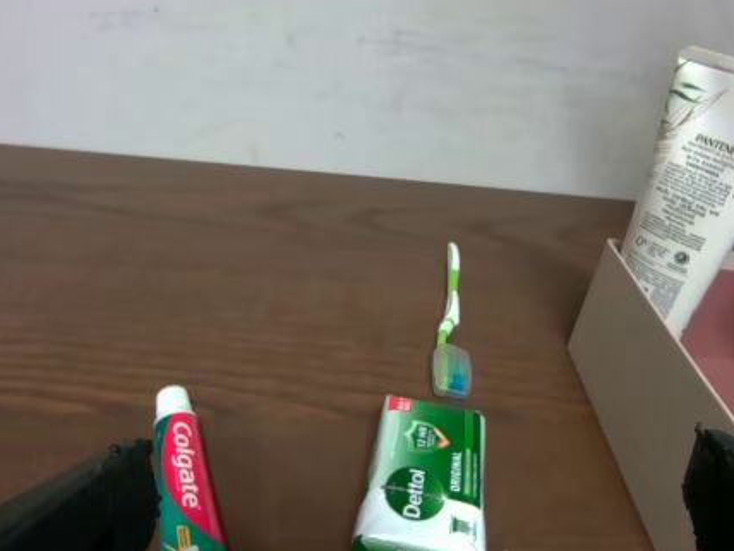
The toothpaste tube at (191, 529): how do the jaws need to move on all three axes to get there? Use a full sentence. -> I can touch the toothpaste tube at (191, 529) with my fingertips by moving 3.7 in to the left, 5.2 in down and 3.6 in forward.
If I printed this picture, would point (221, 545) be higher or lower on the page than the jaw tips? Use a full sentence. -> In the picture, point (221, 545) appears lower than the jaw tips.
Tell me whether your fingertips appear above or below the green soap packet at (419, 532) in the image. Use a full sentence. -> The fingertips appear above the green soap packet at (419, 532) in the image.
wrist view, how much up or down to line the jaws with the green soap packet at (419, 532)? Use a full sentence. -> The up/down offset of the green soap packet from the tool axis, in the end effector's frame, is 5.3 in down.
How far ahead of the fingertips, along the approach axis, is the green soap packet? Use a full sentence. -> Counting only the direction the gripper points, the green soap packet is ahead of the jaw tips by 3.6 in.
